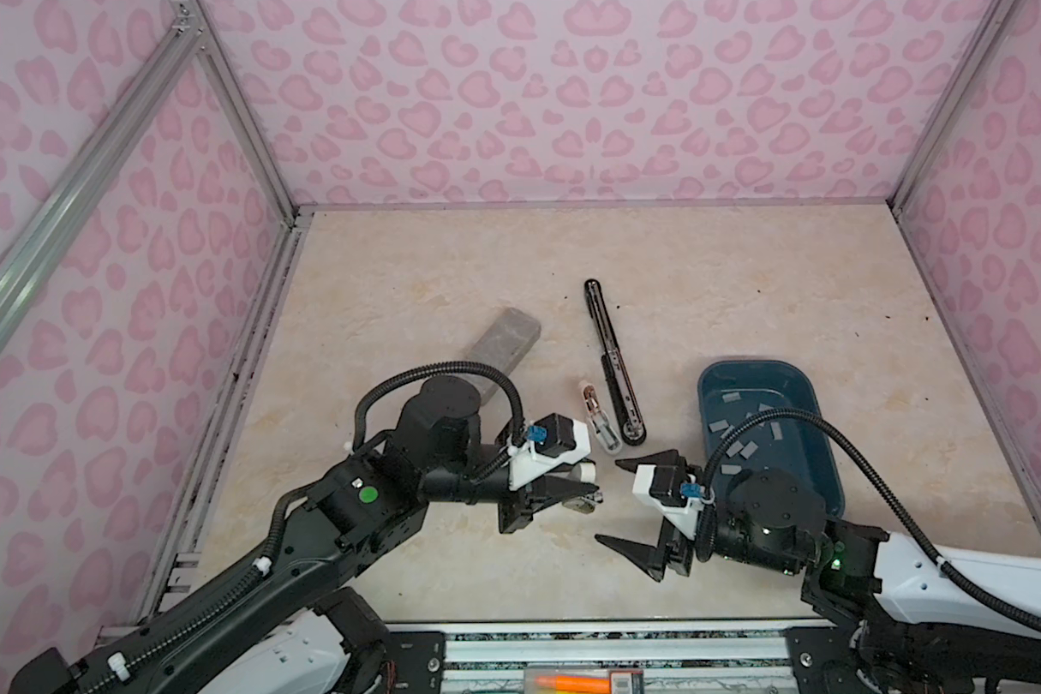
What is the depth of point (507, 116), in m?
1.120
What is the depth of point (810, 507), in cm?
57.7
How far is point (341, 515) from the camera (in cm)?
53.3
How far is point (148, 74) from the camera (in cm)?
85.0
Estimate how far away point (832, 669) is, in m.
0.742
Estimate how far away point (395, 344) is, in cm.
104.7
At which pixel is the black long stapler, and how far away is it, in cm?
(624, 394), 94.8 cm
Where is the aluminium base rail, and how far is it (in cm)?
(700, 680), 74.0 cm
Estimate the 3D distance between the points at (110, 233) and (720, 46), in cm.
90.6
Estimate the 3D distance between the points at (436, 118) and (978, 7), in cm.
87.3
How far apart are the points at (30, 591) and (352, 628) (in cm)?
35.6
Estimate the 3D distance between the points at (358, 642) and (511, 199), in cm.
81.2
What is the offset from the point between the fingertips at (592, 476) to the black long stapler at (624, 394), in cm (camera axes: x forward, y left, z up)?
25.8, -6.0, 3.4
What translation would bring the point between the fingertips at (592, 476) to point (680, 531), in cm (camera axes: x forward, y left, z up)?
-4.5, -8.6, -4.0
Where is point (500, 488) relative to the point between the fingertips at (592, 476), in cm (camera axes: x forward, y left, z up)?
-6.6, 9.2, 1.1
